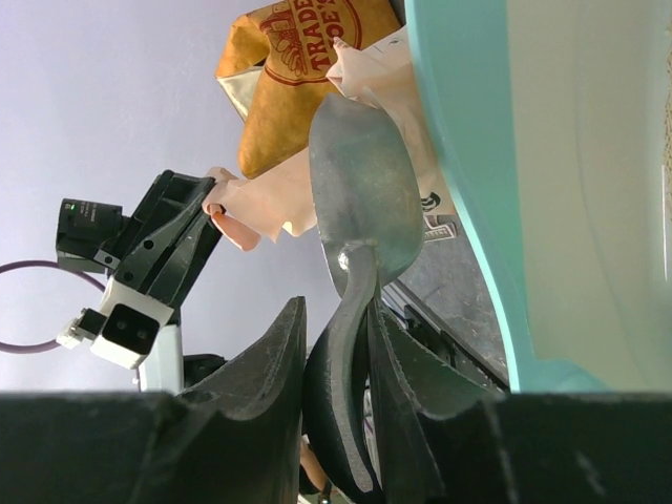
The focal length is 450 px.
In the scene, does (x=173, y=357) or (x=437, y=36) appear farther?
(x=173, y=357)

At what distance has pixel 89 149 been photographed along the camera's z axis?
2.892 ft

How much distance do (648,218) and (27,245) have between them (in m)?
1.02

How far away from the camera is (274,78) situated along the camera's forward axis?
0.58m

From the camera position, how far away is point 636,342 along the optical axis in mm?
302

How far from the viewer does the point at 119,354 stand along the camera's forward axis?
37.4 centimetres

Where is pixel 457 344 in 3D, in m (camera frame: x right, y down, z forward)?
(0.181, 0.139, 0.670)

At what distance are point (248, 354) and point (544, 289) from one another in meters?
0.22

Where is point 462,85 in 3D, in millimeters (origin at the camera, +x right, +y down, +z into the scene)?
(65, -85, 230)

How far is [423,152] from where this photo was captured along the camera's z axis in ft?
0.81

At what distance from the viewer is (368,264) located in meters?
0.15

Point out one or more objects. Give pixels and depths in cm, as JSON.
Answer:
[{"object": "scoop", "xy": [362, 179], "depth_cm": 17.0}]

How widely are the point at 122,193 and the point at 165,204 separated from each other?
62.1cm

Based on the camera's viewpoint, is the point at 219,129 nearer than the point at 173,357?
No

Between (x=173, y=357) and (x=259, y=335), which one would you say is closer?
(x=173, y=357)

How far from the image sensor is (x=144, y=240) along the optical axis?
36.6cm

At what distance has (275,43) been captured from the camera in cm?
57.0

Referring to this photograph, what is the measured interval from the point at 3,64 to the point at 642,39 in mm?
977
